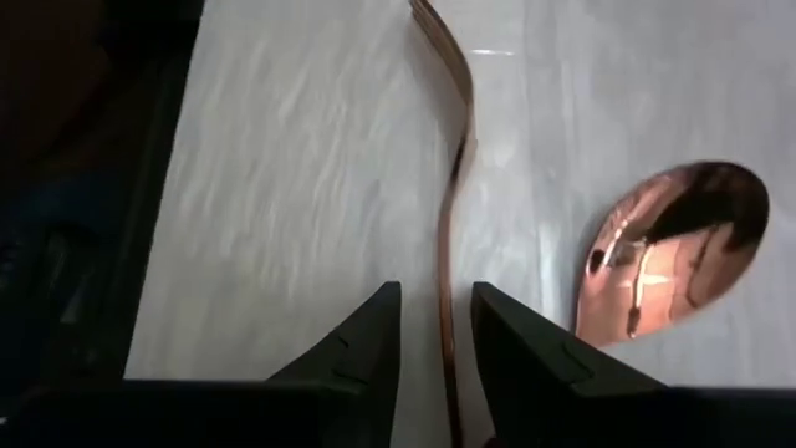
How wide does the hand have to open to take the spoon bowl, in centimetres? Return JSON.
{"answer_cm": 3}

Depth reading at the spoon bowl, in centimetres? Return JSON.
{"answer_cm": 10}

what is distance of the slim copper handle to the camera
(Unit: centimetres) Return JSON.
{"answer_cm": 11}

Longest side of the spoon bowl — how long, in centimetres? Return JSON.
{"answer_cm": 6}

